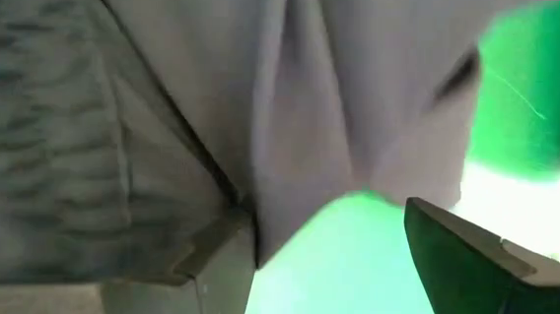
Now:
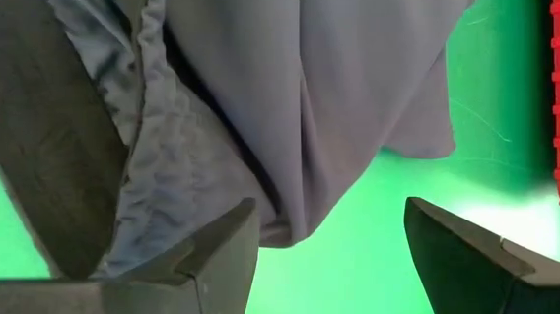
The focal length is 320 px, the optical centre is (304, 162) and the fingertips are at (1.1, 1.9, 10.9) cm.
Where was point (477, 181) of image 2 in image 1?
[499, 166]
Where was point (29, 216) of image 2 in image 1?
out of view
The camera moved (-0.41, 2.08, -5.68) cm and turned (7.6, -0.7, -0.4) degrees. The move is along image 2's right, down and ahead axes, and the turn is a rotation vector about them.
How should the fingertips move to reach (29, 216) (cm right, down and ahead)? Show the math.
In image 1: out of view, so can't triangulate
Depth ≈ 14.0 cm
Right of the camera ≈ -12.3 cm
Down from the camera ≈ 2.4 cm
Offset = (right, down, depth) - fingertips = (-12.3, 2.4, 14.0) - (1.1, 1.9, 10.9) = (-13.4, 0.5, 3.1) cm
Between the fingers? no
